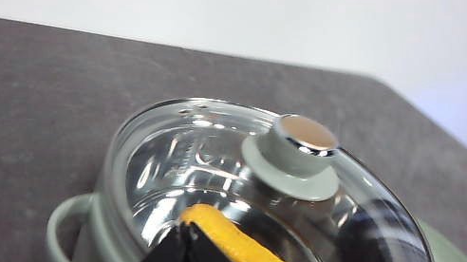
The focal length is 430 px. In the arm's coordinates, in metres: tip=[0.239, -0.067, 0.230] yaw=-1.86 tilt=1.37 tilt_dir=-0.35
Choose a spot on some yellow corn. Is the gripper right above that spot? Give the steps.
Yellow corn: at (259, 257)
Where the gripper would land: below the picture
Gap right in the picture ≈ 0.087 m
Gap up in the picture ≈ 0.117 m
Picture right, in the arm's axes = (cos(yaw), sin(yaw)) = (cos(-1.86), sin(-1.86)) = (-0.285, -0.958)
Picture up, in the arm's axes = (-sin(yaw), cos(yaw)) = (0.958, -0.285)
Move = gap right * picture right + gap up * picture up = 0.087 * (-0.285, -0.958) + 0.117 * (0.958, -0.285) = (0.087, -0.117) m
Target = tip + move = (0.239, -0.067) + (0.087, -0.117) = (0.326, -0.184) m
Distance to move = sqrt(0.087^2 + (-0.117)^2) = 0.146 m
Lined up (within 0.02 m)? 0.146 >= 0.02, so no
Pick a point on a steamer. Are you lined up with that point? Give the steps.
Steamer: at (98, 249)
Where the gripper would land: below the picture
Gap right in the picture ≈ -0.023 m
Gap up in the picture ≈ 0.087 m
Picture right, in the arm's axes = (cos(yaw), sin(yaw)) = (cos(-1.86), sin(-1.86)) = (-0.285, -0.958)
Picture up, in the arm's axes = (-sin(yaw), cos(yaw)) = (0.958, -0.285)
Move = gap right * picture right + gap up * picture up = -0.023 * (-0.285, -0.958) + 0.087 * (0.958, -0.285) = (0.090, -0.003) m
Target = tip + move = (0.239, -0.067) + (0.090, -0.003) = (0.329, -0.070) m
Distance to move = sqrt(0.090^2 + (-0.003)^2) = 0.090 m
Lined up (within 0.02 m)? 0.090 >= 0.02, so no
